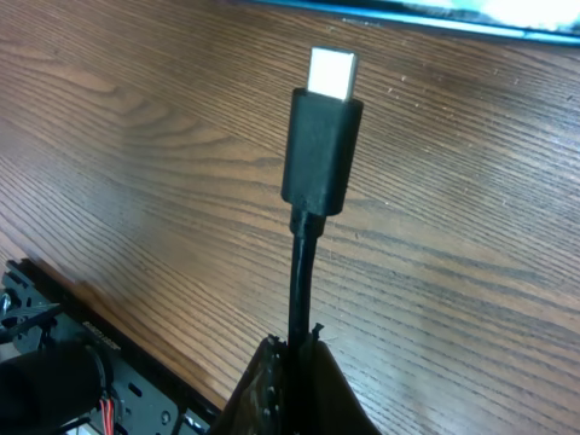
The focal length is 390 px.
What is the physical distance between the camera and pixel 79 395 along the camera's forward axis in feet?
1.00

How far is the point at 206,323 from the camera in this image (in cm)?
32.3

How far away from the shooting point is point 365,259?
0.26 metres

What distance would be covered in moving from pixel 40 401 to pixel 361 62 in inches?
12.56

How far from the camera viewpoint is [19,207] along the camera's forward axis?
427 mm

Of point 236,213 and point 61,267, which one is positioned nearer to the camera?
point 236,213

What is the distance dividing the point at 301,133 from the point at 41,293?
38.6 centimetres

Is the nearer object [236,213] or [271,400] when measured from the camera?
[271,400]

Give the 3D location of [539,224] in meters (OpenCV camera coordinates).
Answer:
(0.143, 0.004, 0.218)

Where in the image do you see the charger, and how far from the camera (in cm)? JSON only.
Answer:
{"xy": [323, 144], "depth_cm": 8.1}

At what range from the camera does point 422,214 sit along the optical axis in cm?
24.6

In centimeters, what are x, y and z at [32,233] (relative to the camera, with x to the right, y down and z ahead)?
(-27.1, 1.7, 42.0)

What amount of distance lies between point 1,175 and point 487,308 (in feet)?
1.62

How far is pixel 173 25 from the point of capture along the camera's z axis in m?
0.33

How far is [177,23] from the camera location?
1.069ft

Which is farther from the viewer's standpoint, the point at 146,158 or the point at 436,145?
the point at 146,158

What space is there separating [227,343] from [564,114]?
27.6cm

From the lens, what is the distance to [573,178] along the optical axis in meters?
0.21
